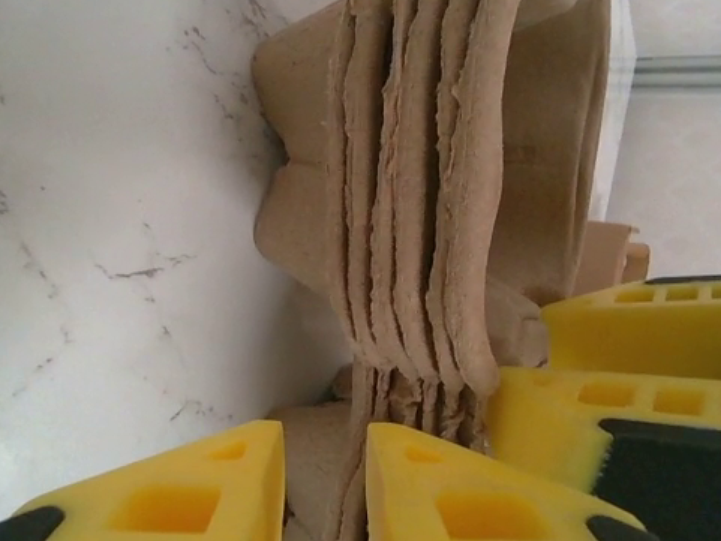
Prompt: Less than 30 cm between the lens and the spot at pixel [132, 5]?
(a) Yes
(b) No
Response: a

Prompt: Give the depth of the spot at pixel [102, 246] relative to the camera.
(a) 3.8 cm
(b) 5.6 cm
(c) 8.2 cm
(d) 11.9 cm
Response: d

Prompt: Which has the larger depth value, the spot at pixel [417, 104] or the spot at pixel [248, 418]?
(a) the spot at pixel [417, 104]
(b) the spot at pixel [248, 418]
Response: b

